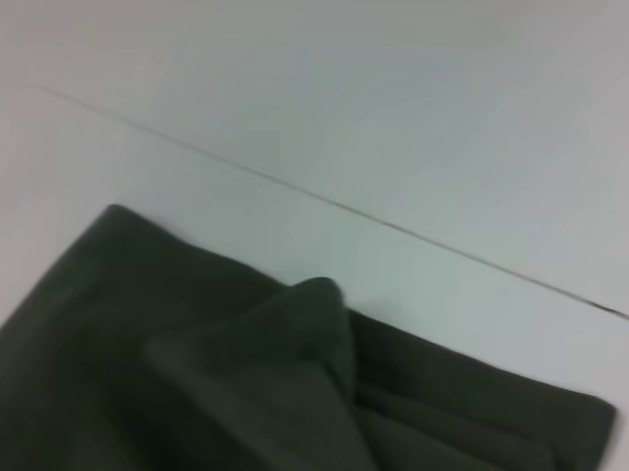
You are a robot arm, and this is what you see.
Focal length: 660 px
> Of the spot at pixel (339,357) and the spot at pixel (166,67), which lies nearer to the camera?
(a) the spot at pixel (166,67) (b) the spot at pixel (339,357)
(b)
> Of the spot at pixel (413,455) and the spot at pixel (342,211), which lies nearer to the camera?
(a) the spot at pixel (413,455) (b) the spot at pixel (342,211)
(a)
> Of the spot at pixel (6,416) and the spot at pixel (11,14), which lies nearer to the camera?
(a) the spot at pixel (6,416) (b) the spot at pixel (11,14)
(a)
